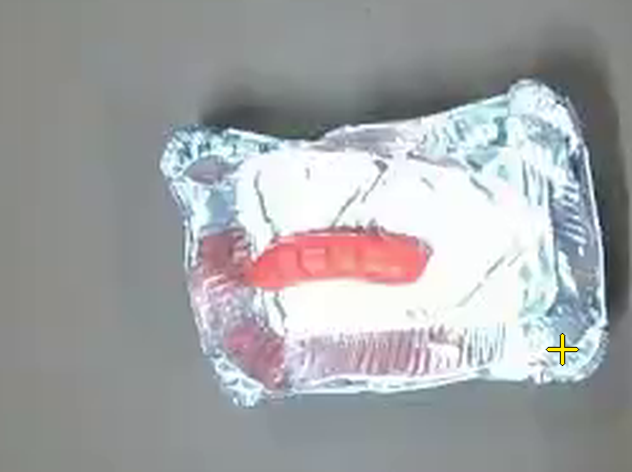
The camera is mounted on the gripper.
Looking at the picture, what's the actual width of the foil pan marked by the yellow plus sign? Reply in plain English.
To fit around the foil pan marked by the yellow plus sign, the fingers should spread 0.145 m.

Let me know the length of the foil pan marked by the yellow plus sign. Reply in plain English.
The real-world length of the foil pan marked by the yellow plus sign comes to approximately 0.225 m.

